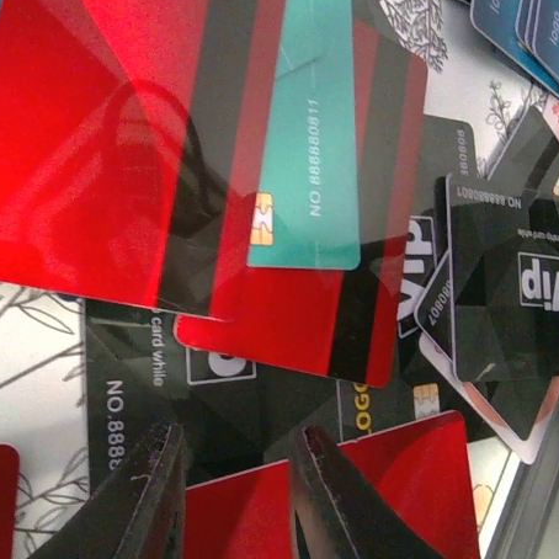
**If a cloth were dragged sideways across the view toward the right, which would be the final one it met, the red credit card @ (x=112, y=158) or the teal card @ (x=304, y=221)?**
The teal card.

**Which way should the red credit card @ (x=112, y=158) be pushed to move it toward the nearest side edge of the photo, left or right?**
Left.

